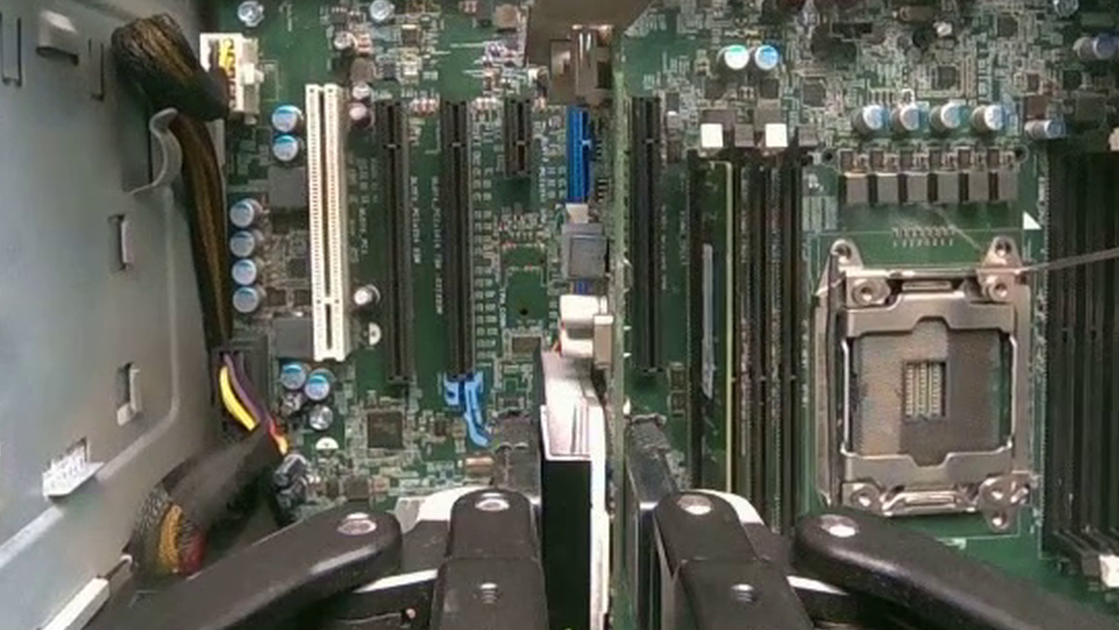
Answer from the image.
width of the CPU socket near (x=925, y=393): 7.4 cm
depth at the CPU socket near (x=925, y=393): 27.4 cm
